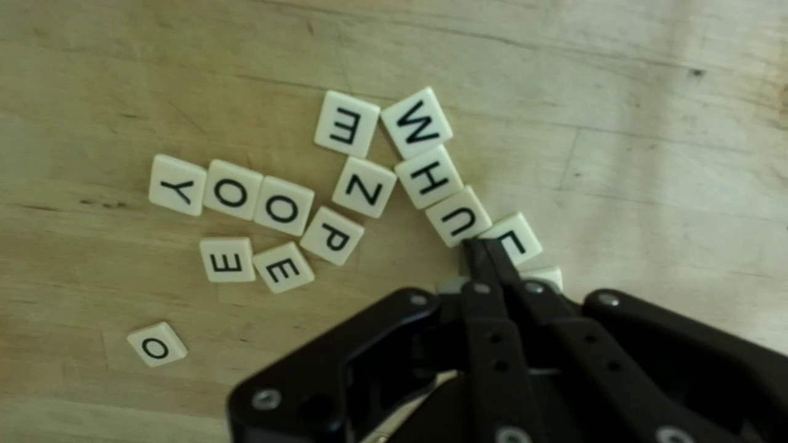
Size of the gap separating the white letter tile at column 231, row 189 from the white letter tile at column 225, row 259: 0.4 inches
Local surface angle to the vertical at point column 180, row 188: 89 degrees
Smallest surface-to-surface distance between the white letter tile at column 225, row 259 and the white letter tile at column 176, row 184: 0.4 inches
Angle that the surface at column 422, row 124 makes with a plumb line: 89 degrees
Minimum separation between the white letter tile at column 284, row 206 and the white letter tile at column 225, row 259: 0.4 inches
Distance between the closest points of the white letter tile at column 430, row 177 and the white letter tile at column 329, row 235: 0.8 inches
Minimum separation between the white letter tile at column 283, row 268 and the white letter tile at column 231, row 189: 0.6 inches
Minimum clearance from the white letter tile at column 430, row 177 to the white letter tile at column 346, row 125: 0.4 inches
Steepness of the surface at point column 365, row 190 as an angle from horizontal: 1 degree
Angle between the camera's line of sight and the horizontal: 64 degrees
